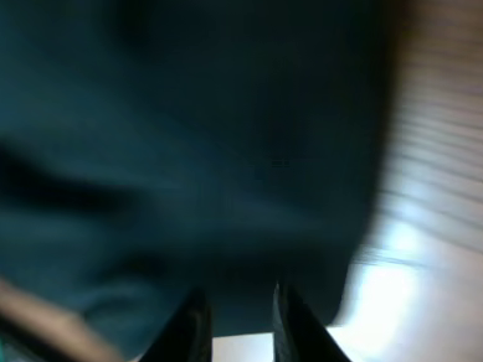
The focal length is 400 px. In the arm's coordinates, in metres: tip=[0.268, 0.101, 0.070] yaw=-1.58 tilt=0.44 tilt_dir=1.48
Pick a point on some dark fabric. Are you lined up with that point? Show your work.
Dark fabric: pixel (162, 75)
Where the gripper would land: (326, 184)
Error right in the picture ≈ -0.076 m
Error up in the picture ≈ 0.038 m
Picture right, in the arm's axes = (cos(yaw), sin(yaw)) = (cos(-1.58), sin(-1.58)) = (-0.009, -1.000)
Picture up, in the arm's axes = (-sin(yaw), cos(yaw)) = (1.000, -0.009)
Move = error right × picture right + error up × picture up = -0.076 × (-0.009, -1.000) + 0.038 × (1.000, -0.009) = (0.039, 0.076) m
New position = tip + move = (0.268, 0.101) + (0.039, 0.076) = (0.307, 0.177) m
Distance to move = √(0.039² + 0.076²) = 0.085 m
Lined up (within 0.02 m)? 0.085 ≥ 0.02, so no
